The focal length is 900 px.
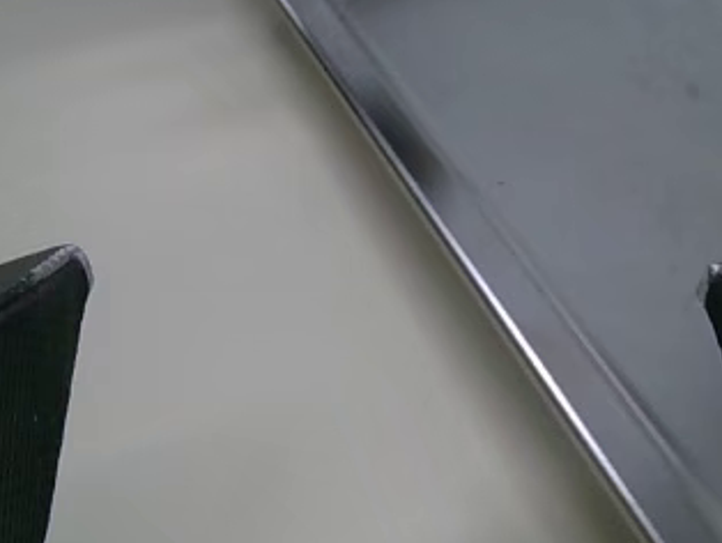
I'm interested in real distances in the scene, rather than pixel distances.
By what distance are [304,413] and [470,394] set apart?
0.106 feet

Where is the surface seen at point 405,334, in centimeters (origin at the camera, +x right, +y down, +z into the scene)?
(0.9, 1.3, 18.6)

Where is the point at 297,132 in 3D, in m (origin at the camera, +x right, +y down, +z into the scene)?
(-0.016, -0.035, 0.227)

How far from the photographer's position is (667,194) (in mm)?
215

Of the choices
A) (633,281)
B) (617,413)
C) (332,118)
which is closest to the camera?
(617,413)

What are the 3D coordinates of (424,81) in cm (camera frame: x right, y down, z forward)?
(1.7, -5.1, 24.0)

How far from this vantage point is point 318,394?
0.177 m

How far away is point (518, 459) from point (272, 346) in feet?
0.174

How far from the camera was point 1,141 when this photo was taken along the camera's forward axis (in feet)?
0.735

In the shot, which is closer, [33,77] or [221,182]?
[221,182]

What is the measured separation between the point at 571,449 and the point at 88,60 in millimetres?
166

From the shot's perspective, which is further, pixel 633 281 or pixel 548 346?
pixel 633 281

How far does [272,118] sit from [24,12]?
0.092 metres

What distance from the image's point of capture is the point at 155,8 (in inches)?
10.39

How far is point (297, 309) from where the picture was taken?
190mm

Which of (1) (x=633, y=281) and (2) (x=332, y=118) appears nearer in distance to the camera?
(1) (x=633, y=281)

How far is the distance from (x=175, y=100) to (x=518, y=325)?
0.398 ft

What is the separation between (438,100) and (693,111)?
2.64 inches

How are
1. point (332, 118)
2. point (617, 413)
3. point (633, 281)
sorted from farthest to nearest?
point (332, 118)
point (633, 281)
point (617, 413)

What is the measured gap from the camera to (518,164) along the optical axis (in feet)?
0.721

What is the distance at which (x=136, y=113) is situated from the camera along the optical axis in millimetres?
231

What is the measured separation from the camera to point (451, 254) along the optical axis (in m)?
0.170

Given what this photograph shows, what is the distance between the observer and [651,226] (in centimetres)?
20.8
